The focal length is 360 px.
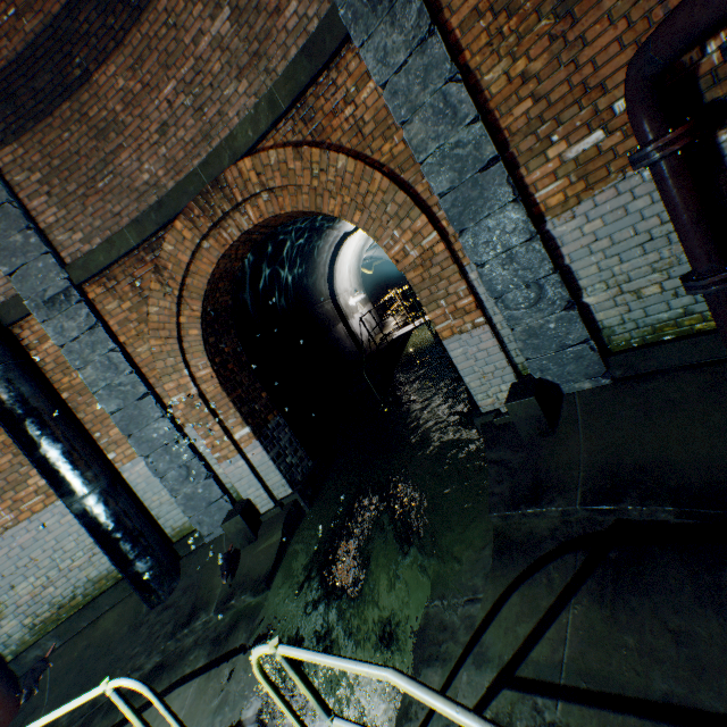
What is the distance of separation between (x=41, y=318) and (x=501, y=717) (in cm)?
661

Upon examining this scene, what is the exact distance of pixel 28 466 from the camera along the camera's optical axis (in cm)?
525

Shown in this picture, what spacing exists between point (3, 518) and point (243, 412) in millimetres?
3544

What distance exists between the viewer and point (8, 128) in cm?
490

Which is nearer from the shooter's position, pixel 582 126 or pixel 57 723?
pixel 582 126

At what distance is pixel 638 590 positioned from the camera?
227 cm

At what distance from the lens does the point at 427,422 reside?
6.98 metres

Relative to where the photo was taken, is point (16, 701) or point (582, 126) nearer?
point (582, 126)

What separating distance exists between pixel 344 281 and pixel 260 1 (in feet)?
35.4

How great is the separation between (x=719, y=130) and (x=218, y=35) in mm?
4904

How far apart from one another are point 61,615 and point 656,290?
8460 millimetres

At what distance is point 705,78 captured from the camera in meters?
2.42

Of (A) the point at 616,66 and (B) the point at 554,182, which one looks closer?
(A) the point at 616,66

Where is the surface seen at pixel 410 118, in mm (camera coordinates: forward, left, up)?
(3471, -450, 2337)

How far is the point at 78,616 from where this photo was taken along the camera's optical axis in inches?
209

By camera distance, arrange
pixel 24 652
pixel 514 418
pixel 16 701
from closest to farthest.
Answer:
1. pixel 514 418
2. pixel 16 701
3. pixel 24 652

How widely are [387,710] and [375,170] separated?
4.88 metres

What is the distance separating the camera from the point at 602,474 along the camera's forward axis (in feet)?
10.1

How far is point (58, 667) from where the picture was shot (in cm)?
491

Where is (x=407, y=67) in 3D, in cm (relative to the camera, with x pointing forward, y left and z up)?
(329, -40, 268)

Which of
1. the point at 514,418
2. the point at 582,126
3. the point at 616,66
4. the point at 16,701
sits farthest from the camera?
the point at 16,701

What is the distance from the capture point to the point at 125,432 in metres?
5.34

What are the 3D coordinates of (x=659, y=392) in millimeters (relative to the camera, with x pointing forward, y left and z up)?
(3223, -2623, -257)
